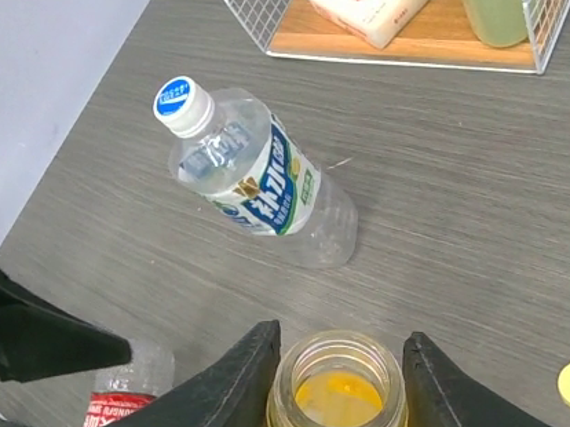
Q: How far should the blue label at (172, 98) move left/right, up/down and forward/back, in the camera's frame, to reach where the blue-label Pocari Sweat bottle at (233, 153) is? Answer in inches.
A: Right 1.2 inches; down 1.1 inches; forward 0.8 inches
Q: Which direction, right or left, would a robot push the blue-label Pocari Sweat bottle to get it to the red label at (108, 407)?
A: Left
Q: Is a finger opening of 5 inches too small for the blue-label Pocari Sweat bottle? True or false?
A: False
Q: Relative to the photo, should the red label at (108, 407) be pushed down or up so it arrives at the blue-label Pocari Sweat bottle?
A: Up
